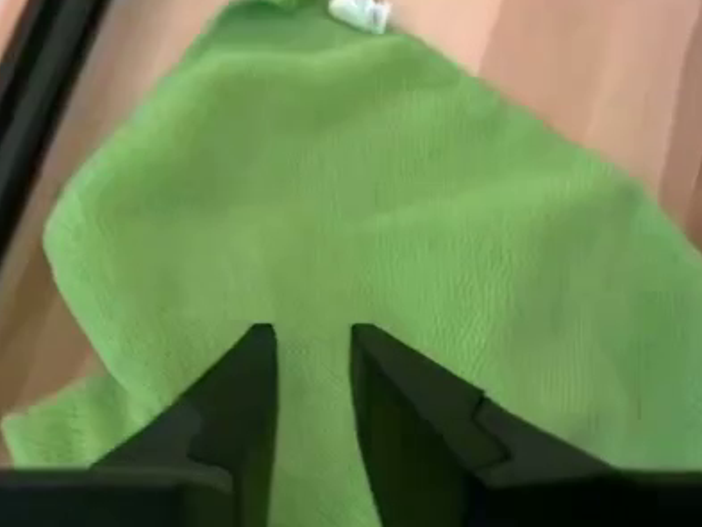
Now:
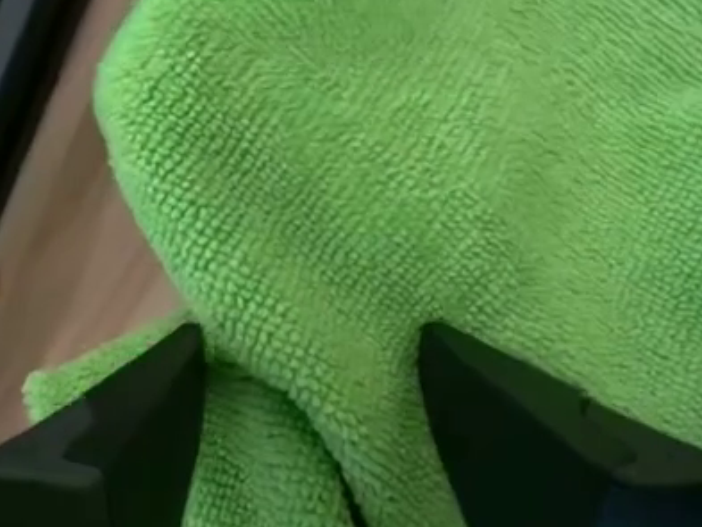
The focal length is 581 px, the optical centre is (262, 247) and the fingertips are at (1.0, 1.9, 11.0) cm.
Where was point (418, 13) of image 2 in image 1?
[230, 181]
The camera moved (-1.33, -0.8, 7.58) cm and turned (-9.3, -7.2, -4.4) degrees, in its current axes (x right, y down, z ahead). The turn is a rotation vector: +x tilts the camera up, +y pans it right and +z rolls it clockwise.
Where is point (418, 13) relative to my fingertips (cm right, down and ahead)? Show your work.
In image 1: (230, 181)
Lens distortion: small
With the camera's turn undone = (230, 181) rotated by (9.3, 7.2, 4.4) degrees = (312, 83)
Parallax in x = 312 − 418 = -106 px
Pixels from centre = 312 − 262 = 50 px
Depth = (focal length × move right − pixels from centre × move ahead) / parallax = (581 × (-1.33) − 50 × 7.58) / (-106) = (-772.73 − 379) / (-106) = -1151.73 / (-106) = 10.9 cm
Right of the camera = (x − centre x) × depth / focal length = (418 − 262) × 10.9 / 581 = 2.9 cm
Down from the camera = (y − centre y) × depth / focal length = (13 − 247) × 10.9 / 581 = -4.4 cm
Offset = (right, down, depth) − fingertips = (2.9, -4.4, 10.9) − (1.0, 1.9, 11.0) = (1.9, -6.3, -0.1) cm
Between the fingers? no
